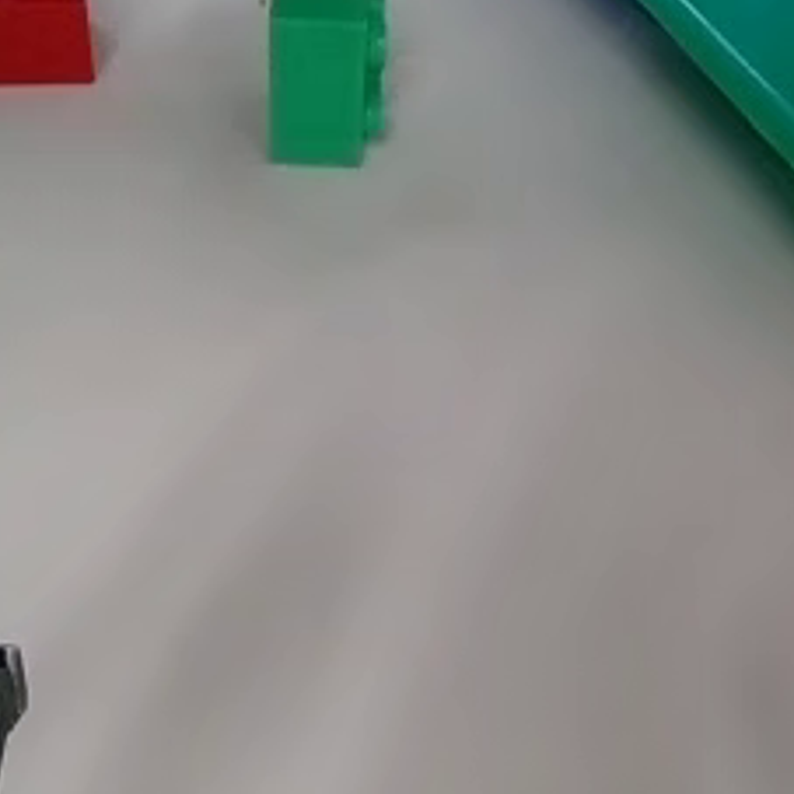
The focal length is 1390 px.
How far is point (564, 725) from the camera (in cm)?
19.1
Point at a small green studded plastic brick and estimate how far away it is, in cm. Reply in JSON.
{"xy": [327, 8], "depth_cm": 26.6}
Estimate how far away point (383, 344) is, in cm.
24.6
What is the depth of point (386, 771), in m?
0.184
